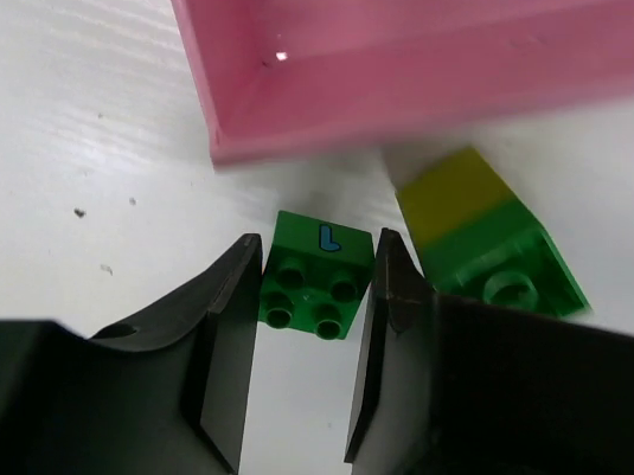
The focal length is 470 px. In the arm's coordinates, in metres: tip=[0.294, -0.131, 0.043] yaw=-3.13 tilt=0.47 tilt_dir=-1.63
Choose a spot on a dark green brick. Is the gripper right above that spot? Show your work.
Dark green brick: at (318, 270)
Where the gripper would land: (290, 247)
Offset right in the image ≈ 0.008 m
Offset up in the image ≈ 0.000 m
Image right, in the arm's axes = (cos(yaw), sin(yaw)) = (cos(-3.13), sin(-3.13)) = (-1.000, -0.012)
Image up, in the arm's axes = (-sin(yaw), cos(yaw)) = (0.012, -1.000)
Move = offset right × image right + offset up × image up = 0.008 × (-1.000, -0.012) + 0.000 × (0.012, -1.000) = (-0.008, 0.000) m
Goal = tip + move = (0.294, -0.131) + (-0.008, 0.000) = (0.286, -0.131) m
Distance to move = √((-0.008)² + 0.000²) = 0.008 m
Lined up (within 0.02 m)? 0.008 < 0.02, so yes
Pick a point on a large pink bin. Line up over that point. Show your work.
Large pink bin: at (339, 25)
Where the gripper would land: (290, 247)
Offset right in the image ≈ 0.016 m
Offset up in the image ≈ 0.066 m
Image right, in the arm's axes = (cos(yaw), sin(yaw)) = (cos(-3.13), sin(-3.13)) = (-1.000, -0.012)
Image up, in the arm's axes = (-sin(yaw), cos(yaw)) = (0.012, -1.000)
Move = offset right × image right + offset up × image up = 0.016 × (-1.000, -0.012) + 0.066 × (0.012, -1.000) = (-0.015, -0.066) m
Goal = tip + move = (0.294, -0.131) + (-0.015, -0.066) = (0.279, -0.197) m
Distance to move = √((-0.015)² + (-0.066)²) = 0.068 m
Already lined up (within 0.02 m)? 0.068 ≥ 0.02, so no
